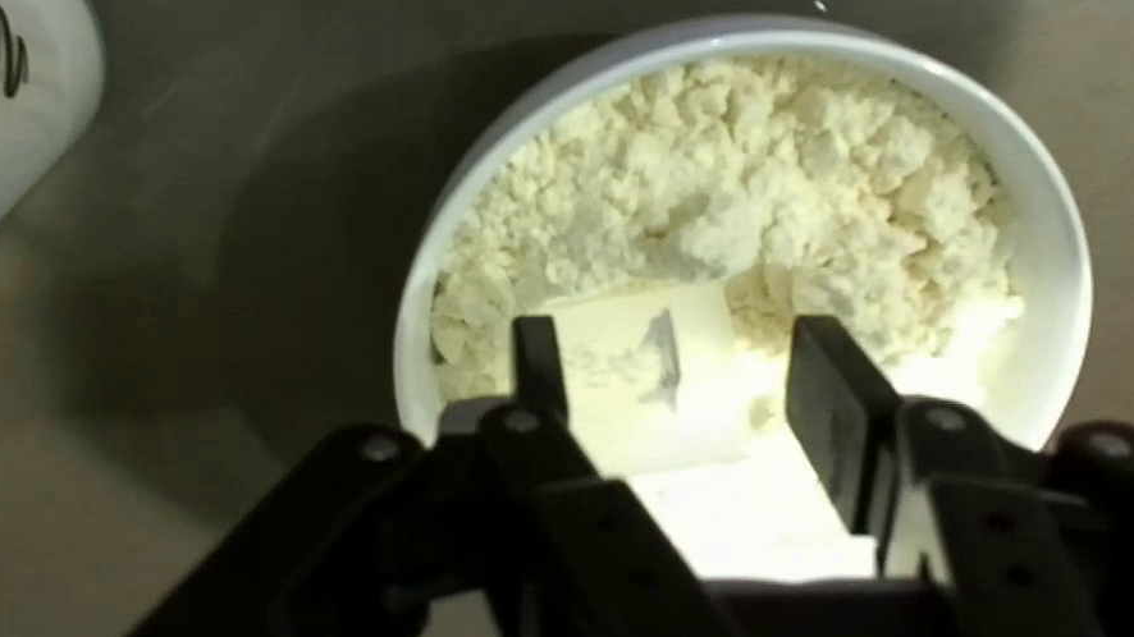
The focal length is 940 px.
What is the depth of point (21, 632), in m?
0.349
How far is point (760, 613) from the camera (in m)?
0.092
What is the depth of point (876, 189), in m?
0.219
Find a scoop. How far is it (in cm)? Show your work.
Pixel: (644, 339)
Edges: (630, 290), (668, 469)
Apparent size = √((668 - 630)² + (469 - 290)²) = 183 px
Real size ≈ 4.3 cm
Distance from the camera = focal length × real size / apparent size = 940 × 4.3 / 183 = 22.1 cm
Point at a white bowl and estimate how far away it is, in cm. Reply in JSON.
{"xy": [1032, 367], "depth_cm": 22.5}
